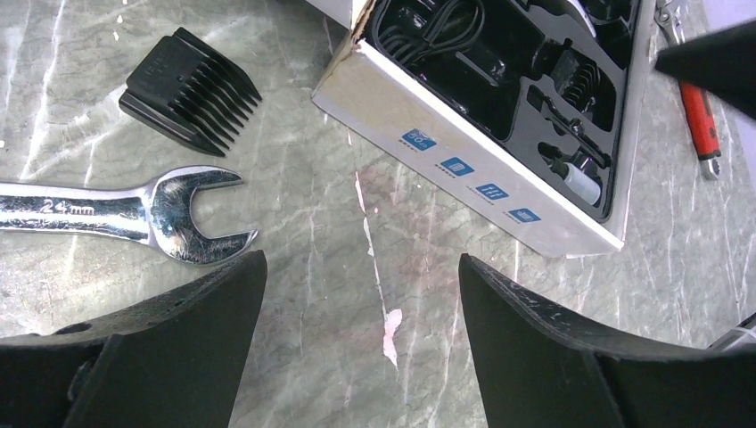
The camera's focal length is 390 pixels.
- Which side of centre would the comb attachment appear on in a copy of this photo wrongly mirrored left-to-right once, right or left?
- right
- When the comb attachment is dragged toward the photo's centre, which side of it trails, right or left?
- left
